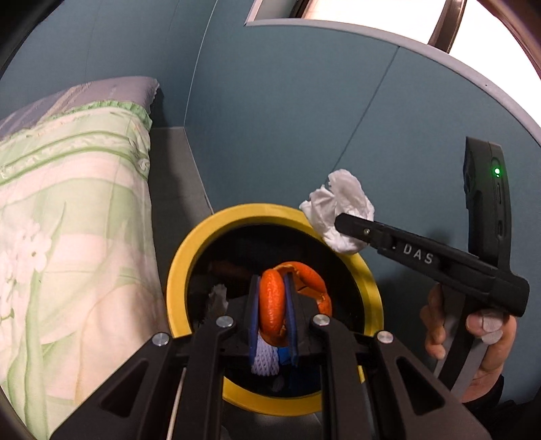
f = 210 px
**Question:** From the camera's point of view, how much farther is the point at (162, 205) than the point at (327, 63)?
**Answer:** approx. 24.4 inches

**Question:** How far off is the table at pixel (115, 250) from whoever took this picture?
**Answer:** not in this picture

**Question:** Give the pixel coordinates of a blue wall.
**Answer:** (304, 118)

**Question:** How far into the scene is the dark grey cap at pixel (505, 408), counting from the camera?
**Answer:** can't see any dark grey cap

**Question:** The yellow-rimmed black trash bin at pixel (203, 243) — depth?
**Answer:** approx. 9.2 inches

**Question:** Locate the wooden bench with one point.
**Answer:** no wooden bench in this image

